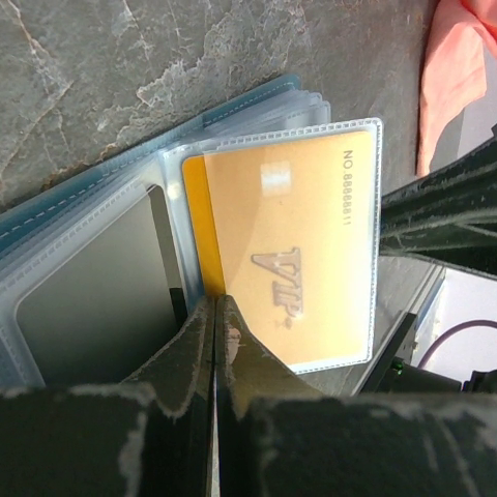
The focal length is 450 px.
Question: How far forward along the approach axis does the gold card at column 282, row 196 sit relative to the gripper's fingertips? Tell me briefly.
Answer: About 1.6 centimeters, forward only.

Question: Am I to the right of the gold card, meaning I should slide left?
Answer: no

